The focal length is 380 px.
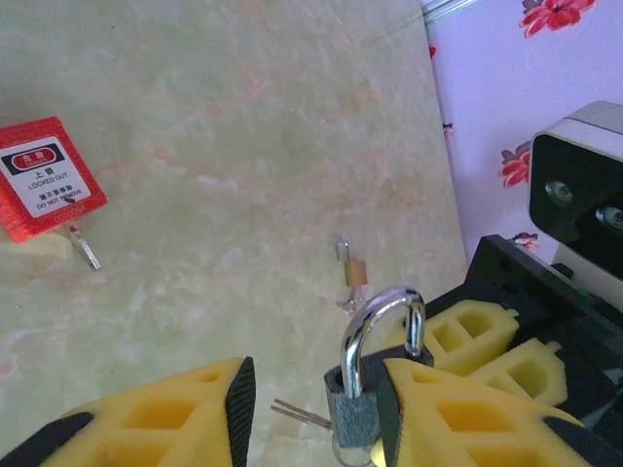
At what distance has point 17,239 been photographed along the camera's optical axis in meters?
0.163

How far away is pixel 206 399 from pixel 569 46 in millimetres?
834

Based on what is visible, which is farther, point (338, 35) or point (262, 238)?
point (338, 35)

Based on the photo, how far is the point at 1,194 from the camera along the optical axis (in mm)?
152

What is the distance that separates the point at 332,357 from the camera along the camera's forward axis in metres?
0.339

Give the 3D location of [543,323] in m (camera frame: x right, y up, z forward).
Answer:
(0.082, -0.032, 0.133)

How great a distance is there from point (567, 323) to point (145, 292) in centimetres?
19.9

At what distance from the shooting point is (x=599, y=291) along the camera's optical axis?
143 millimetres

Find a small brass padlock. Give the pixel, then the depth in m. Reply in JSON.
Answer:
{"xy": [352, 272], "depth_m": 0.377}

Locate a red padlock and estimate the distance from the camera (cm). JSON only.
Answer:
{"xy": [44, 175], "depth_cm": 16.5}

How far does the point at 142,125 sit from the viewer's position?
230mm

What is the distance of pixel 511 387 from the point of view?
4.53 inches

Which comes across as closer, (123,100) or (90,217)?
(90,217)

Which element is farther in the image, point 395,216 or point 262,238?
point 395,216

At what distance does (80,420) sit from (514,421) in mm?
71

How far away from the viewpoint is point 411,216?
534 millimetres

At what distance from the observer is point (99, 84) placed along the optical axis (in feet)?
0.699

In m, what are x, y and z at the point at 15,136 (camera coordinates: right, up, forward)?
(-0.125, 0.041, 0.159)

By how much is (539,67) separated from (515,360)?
0.747 metres
